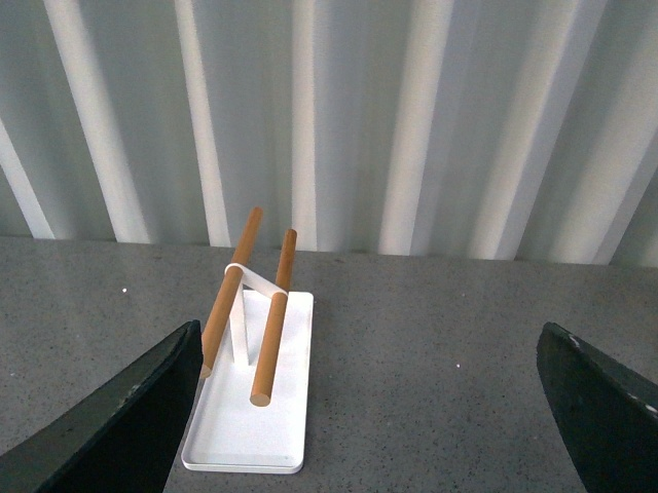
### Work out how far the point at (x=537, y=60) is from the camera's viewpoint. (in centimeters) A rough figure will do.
Around 53 cm.

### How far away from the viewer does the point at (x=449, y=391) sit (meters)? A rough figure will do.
Around 0.45 m.

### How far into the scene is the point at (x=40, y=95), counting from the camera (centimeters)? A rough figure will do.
Around 58 cm.

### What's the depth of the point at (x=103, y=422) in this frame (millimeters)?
Around 65 mm.

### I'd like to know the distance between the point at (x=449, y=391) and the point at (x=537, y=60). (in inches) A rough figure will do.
Around 17 in.

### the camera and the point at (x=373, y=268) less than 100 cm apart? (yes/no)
Yes.

